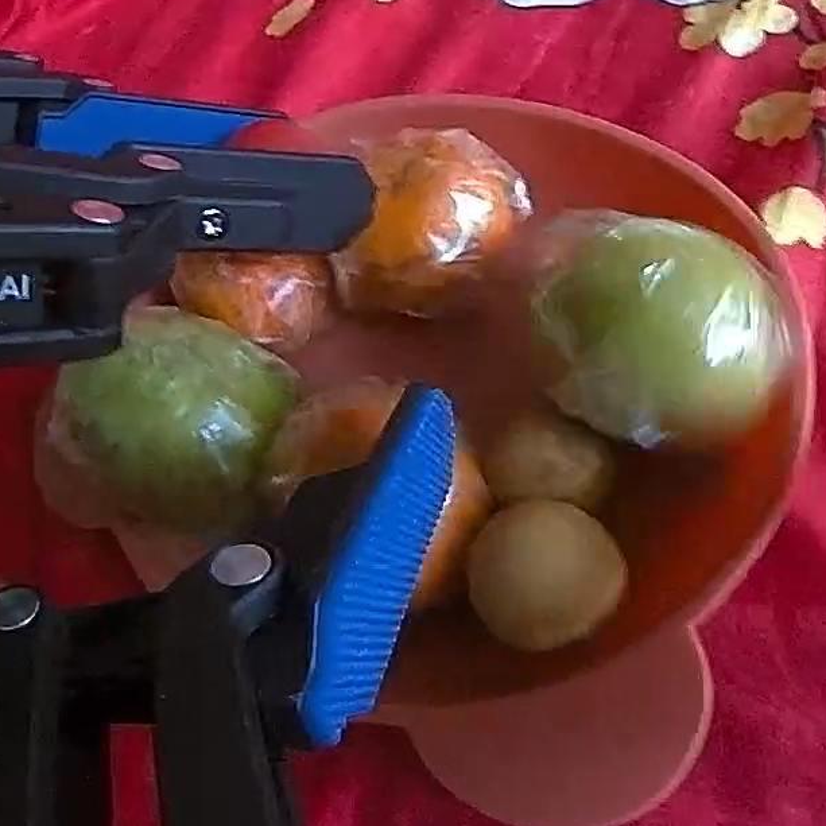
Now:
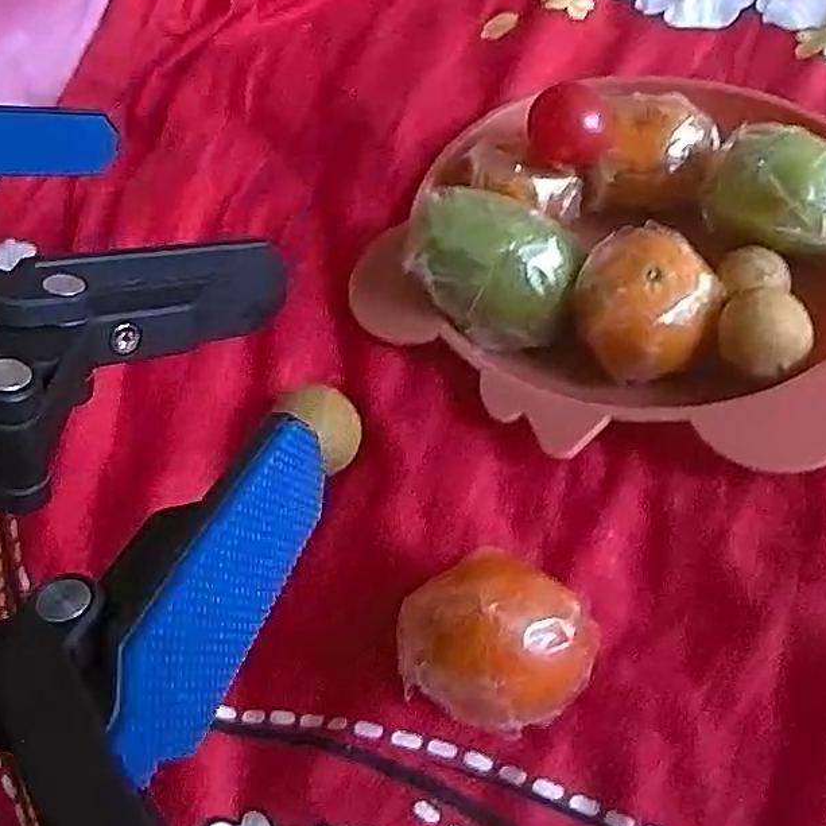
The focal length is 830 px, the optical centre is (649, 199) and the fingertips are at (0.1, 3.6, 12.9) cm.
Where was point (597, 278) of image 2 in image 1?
[283, 467]
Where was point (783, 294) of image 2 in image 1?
[581, 512]
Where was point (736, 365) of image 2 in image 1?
[494, 632]
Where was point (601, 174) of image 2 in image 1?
[343, 269]
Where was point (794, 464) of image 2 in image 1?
[569, 822]
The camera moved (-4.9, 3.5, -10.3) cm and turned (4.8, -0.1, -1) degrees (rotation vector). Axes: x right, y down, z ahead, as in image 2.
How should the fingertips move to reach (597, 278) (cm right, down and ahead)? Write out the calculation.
Same point in image 1: (283, 467)
Lens distortion: too large to triangulate
Depth by eye ≈ 22.3 cm
Right of the camera = (x - centre x) · depth / focal length = (597 - 649) · 22.3 / 830 = -1.4 cm
Down from the camera = (y - centre y) · depth / focal length = (278 - 199) · 22.3 / 830 = 2.1 cm
From the fingertips = (right, down, depth) - fingertips = (-1.4, 2.1, 22.3) - (0.1, 3.6, 12.9) = (-1.5, -1.5, 9.4) cm
Between the fingers? no
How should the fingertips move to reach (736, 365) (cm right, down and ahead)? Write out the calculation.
Same point in image 1: (494, 632)
Lens distortion: too large to triangulate
Depth by eye ≈ 21.6 cm
Right of the camera = (x - centre x) · depth / focal length = (736 - 649) · 21.6 / 830 = 2.3 cm
Down from the camera = (y - centre y) · depth / focal length = (365 - 199) · 21.6 / 830 = 4.3 cm
From the fingertips = (right, down, depth) - fingertips = (2.3, 4.3, 21.6) - (0.1, 3.6, 12.9) = (2.2, 0.7, 8.7) cm
Between the fingers? no
